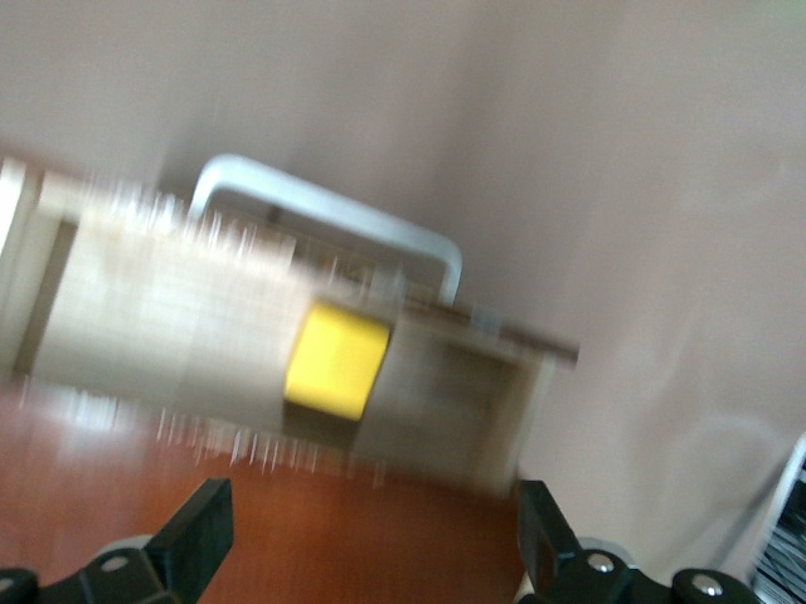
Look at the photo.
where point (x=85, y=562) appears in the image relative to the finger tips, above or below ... below
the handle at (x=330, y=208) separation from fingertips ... 0.321 m
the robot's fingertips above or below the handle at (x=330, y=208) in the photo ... below
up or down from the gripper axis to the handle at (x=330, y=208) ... up
